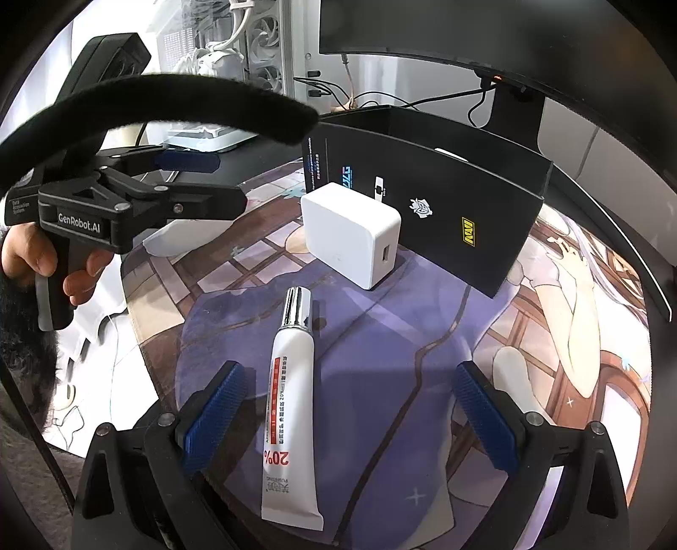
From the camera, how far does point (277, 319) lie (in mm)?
139

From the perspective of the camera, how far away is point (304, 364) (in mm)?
105

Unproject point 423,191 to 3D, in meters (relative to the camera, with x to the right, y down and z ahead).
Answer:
(0.042, -0.059, 0.137)

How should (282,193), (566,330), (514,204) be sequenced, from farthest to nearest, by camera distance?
(282,193) > (566,330) > (514,204)

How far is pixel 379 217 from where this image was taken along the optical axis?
4.88 inches

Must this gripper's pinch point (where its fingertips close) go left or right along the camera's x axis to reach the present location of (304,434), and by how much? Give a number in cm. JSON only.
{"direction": "left", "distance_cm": 1.9}

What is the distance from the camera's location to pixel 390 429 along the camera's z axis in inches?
3.99

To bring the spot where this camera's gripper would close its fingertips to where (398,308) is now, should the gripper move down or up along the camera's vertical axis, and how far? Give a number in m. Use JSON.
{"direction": "up", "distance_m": 0.028}

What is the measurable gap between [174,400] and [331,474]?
0.088 m

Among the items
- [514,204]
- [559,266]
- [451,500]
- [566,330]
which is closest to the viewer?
[451,500]

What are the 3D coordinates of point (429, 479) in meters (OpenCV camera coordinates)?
(0.033, 0.078, 0.085)

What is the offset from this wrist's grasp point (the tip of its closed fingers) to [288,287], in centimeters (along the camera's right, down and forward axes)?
(-3.8, -4.1, 2.5)

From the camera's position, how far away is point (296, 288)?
134mm

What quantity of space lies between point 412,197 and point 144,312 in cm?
19.5

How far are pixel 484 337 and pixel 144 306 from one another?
223 millimetres

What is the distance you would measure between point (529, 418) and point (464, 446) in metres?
0.042

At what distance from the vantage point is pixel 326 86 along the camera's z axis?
386mm

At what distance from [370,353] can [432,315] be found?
43 mm

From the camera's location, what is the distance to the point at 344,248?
0.462ft

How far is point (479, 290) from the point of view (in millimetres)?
151

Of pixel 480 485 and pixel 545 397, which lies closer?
pixel 480 485

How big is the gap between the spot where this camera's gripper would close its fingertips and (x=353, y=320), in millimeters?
24

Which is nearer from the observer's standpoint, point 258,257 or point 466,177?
point 466,177

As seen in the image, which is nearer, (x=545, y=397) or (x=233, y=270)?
(x=545, y=397)

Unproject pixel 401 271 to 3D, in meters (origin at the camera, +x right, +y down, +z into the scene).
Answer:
(0.032, -0.015, 0.162)

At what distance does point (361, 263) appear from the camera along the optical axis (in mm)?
137

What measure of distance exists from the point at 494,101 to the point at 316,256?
42.6 cm
